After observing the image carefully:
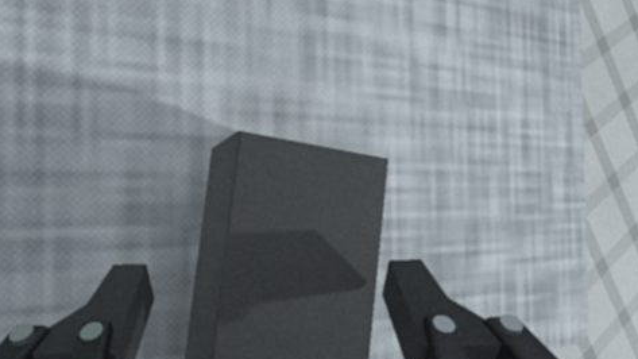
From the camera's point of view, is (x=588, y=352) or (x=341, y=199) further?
(x=588, y=352)

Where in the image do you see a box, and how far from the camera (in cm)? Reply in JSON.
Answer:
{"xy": [283, 289], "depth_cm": 10.8}

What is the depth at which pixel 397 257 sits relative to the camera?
176mm

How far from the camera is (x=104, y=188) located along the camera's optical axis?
0.411ft

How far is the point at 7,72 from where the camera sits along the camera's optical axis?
11.5 centimetres

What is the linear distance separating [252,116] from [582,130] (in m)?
0.186

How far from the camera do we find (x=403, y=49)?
0.599ft

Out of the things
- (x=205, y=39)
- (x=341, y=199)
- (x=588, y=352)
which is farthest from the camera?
(x=588, y=352)

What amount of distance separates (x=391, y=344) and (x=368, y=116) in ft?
0.323

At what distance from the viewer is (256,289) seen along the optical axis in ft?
0.345

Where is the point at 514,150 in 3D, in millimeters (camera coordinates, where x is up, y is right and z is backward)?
(14, 96, -209)

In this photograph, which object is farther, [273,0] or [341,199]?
[273,0]

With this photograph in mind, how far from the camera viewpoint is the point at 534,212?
0.701 feet

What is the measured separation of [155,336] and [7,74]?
98 millimetres

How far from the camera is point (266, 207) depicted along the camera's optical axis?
10.7 centimetres

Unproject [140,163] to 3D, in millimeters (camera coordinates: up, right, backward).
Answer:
(5, -62, -131)

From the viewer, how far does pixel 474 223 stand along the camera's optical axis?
196 millimetres

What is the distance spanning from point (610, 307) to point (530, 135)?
11.0 centimetres
